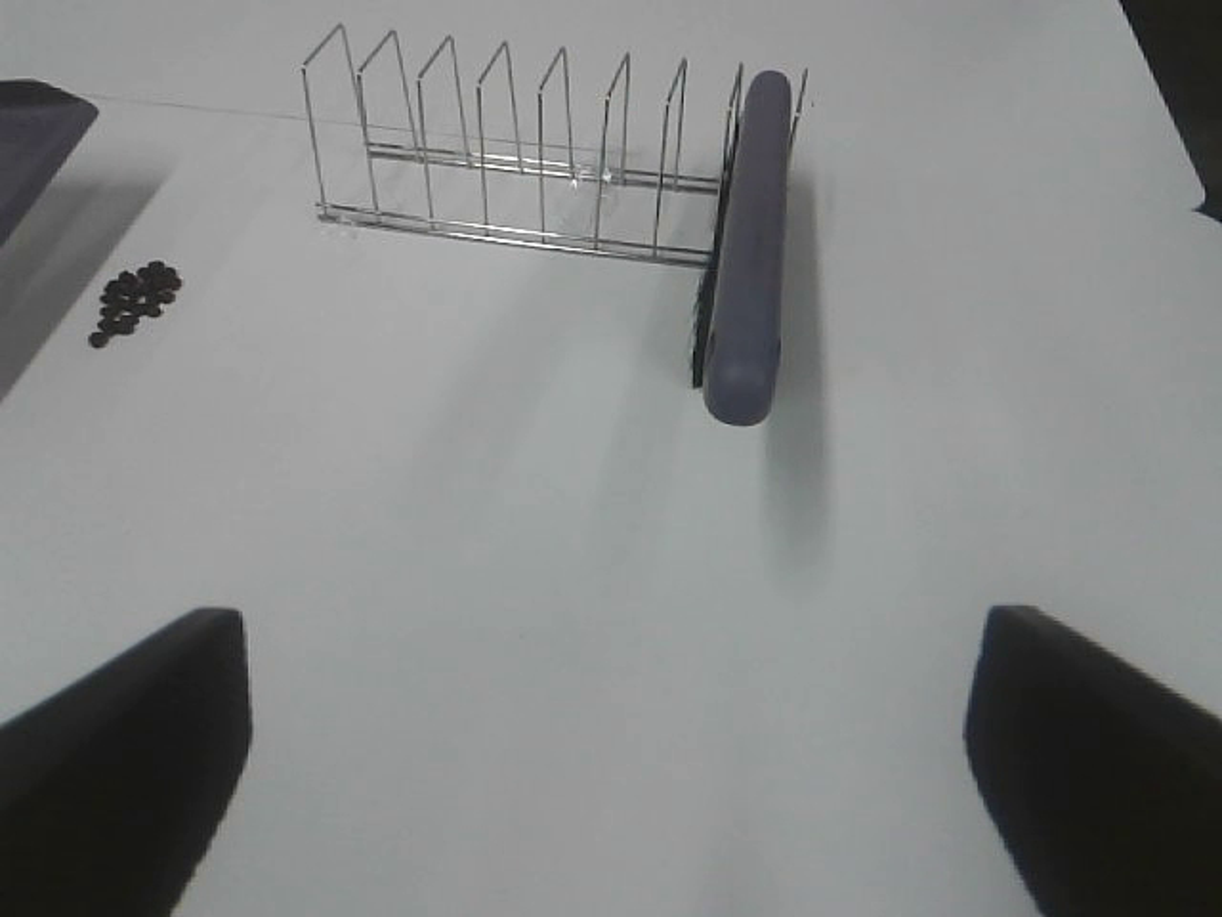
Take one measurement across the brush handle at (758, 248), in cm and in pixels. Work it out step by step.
True size: about 2.6 cm
Opposite edges: (721, 245), (782, 251)
Size in the image = sqrt((782 - 721)^2 + (251 - 245)^2) = 61 px
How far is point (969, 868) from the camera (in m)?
0.363
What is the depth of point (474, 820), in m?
0.370
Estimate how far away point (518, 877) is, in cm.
35.7
